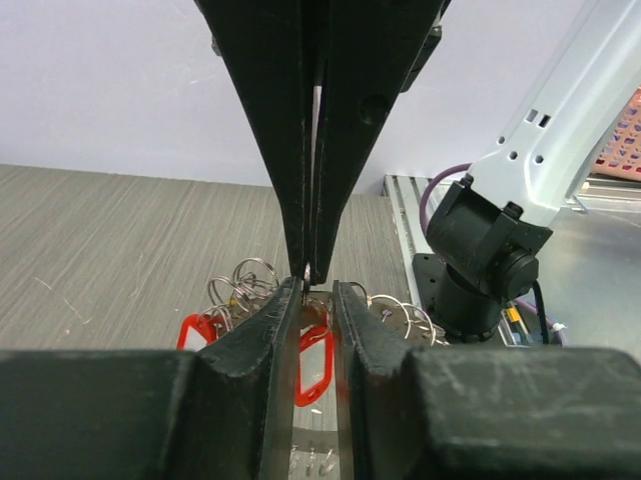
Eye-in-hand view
Q: State how much farther from the camera the spot at <69, 90> is than the spot at <361, 350>. In inches, please. Just the number.
A: 19.4
Q: Distance of the spot at <406, 44> from the lens in inches? Just the number.
A: 3.3
Q: What is the distance between the camera and the spot at <95, 210> in inches? Just the number.
A: 20.3
Q: Could you check which is nearer to the camera, the spot at <26, 326> or the spot at <601, 162>?
A: spot at <26, 326>
Q: Work out how far the spot at <128, 186> is from the camera's viewpoint. In inches, please. Just the number.
A: 22.3
